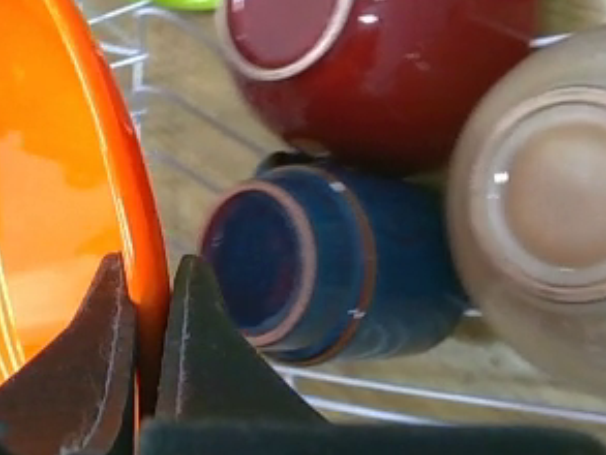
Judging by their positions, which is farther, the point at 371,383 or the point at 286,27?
the point at 371,383

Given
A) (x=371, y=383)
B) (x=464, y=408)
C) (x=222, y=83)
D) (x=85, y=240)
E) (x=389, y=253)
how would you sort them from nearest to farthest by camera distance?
(x=85, y=240)
(x=389, y=253)
(x=464, y=408)
(x=371, y=383)
(x=222, y=83)

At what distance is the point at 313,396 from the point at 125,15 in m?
0.25

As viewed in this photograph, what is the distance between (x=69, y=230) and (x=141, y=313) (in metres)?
0.08

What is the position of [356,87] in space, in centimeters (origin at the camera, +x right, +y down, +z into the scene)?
(1.7, -4.4, 25.9)

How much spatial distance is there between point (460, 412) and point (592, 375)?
106mm

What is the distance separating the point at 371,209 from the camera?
0.823 feet

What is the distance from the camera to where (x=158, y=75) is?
0.44 meters

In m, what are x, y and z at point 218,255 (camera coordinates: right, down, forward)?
(-0.027, 0.009, 0.256)

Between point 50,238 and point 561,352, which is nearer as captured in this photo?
point 50,238

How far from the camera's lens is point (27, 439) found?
7.0 cm

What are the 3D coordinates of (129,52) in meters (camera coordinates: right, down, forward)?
(-0.101, -0.101, 0.458)

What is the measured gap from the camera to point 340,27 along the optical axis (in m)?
0.25

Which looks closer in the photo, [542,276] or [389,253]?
[542,276]

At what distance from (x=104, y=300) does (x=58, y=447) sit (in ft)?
0.17

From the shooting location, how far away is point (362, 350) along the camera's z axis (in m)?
0.26

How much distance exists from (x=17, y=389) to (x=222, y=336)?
0.03 metres

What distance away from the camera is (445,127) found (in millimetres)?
275

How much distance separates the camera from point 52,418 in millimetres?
76

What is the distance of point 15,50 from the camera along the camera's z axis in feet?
0.59

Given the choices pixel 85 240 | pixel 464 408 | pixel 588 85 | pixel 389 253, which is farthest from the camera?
pixel 464 408

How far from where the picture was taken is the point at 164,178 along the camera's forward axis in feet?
1.44
